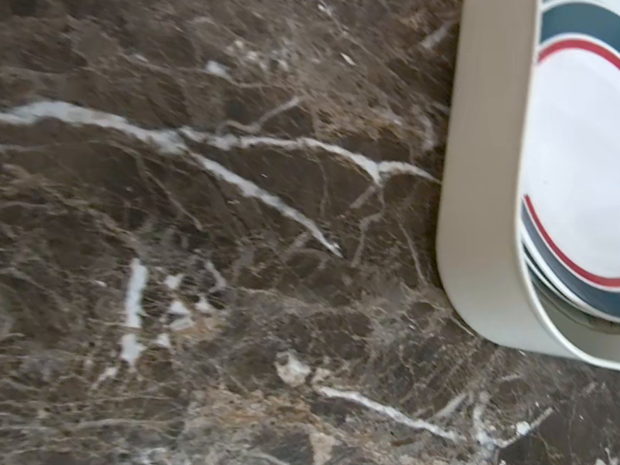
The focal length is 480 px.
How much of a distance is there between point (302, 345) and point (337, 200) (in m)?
0.068

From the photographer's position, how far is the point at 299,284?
0.228m

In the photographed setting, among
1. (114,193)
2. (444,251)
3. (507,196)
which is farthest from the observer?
(444,251)

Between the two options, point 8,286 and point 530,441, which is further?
point 530,441

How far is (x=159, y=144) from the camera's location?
21.8 cm

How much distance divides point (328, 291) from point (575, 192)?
6.25 inches

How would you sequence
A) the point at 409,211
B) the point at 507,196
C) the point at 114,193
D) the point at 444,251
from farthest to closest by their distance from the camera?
the point at 409,211 > the point at 444,251 > the point at 114,193 > the point at 507,196

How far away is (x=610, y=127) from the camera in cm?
28.1

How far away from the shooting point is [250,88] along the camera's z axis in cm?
23.4

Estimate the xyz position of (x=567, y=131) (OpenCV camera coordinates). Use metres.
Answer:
(0.156, -0.057, 0.270)

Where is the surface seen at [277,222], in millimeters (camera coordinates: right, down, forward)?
(-14, -4, 229)

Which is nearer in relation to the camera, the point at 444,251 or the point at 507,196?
the point at 507,196

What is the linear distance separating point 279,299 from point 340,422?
62 millimetres

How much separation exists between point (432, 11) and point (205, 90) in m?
0.143

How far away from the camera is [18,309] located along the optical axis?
0.635 ft

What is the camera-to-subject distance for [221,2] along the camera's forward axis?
23.5 cm

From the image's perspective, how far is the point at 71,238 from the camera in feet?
0.663

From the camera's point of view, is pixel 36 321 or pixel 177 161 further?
pixel 177 161

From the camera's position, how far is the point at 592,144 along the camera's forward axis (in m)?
0.276

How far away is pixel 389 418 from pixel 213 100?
165mm

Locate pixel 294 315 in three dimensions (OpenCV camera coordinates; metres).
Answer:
(-0.006, 0.036, 0.226)

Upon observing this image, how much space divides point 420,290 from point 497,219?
0.236 feet

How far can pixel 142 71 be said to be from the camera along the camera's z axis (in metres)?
0.219
